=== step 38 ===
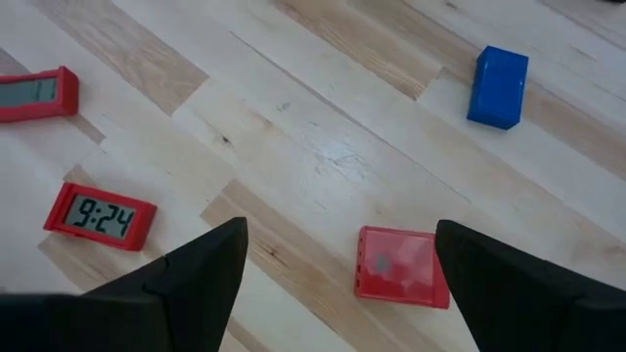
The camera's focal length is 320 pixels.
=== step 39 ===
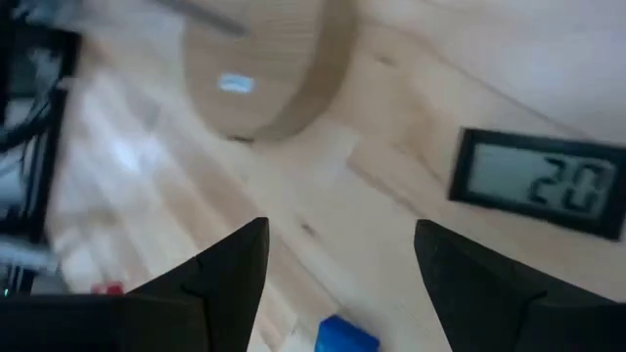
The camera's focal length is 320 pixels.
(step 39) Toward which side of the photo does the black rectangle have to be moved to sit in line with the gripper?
left
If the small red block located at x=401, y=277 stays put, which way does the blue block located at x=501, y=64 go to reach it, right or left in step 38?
left
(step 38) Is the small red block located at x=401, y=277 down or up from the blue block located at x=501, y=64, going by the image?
down
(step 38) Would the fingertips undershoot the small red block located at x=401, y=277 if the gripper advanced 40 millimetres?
yep
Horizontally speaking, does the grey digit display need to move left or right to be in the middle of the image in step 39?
left
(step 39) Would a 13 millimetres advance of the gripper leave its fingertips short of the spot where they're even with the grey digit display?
yep
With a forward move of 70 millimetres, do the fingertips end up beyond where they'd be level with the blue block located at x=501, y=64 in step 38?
nope
